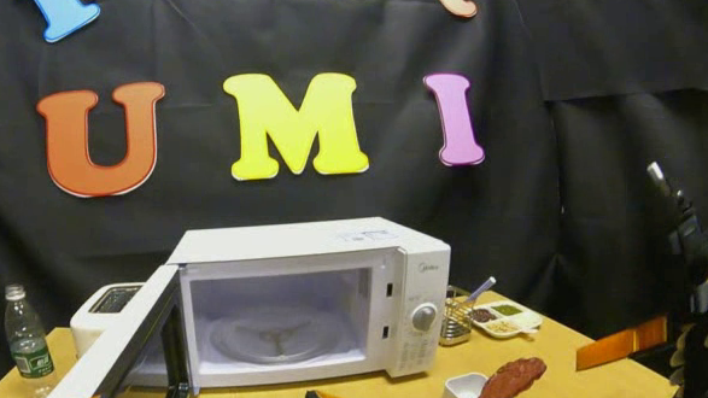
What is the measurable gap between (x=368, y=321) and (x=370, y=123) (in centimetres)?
59.2

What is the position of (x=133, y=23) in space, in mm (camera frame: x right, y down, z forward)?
(-477, -502, 729)

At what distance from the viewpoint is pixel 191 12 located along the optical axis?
792 millimetres

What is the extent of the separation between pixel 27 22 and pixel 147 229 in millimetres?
684

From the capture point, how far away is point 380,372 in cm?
56.5

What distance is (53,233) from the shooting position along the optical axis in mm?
636

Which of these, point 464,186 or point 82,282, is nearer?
point 82,282

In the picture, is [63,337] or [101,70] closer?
[63,337]

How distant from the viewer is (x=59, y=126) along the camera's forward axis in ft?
2.125

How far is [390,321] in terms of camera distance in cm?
54.2

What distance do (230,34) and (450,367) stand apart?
923 millimetres

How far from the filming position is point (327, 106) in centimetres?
92.6

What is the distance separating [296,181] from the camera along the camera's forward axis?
0.889 metres

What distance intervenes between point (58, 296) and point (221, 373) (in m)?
0.494

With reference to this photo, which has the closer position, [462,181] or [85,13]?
[85,13]

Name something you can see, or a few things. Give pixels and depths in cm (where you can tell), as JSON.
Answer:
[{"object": "white microwave", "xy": [341, 298], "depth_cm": 65.1}, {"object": "brown chicken drumstick", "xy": [508, 385], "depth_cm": 41.8}, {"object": "water bottle", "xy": [28, 346]}, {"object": "toaster", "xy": [106, 304], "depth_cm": 45.0}, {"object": "glass turntable", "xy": [275, 340]}]

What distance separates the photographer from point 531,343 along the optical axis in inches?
25.69

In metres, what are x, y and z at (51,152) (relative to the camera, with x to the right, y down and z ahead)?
(-0.635, -0.135, 0.638)
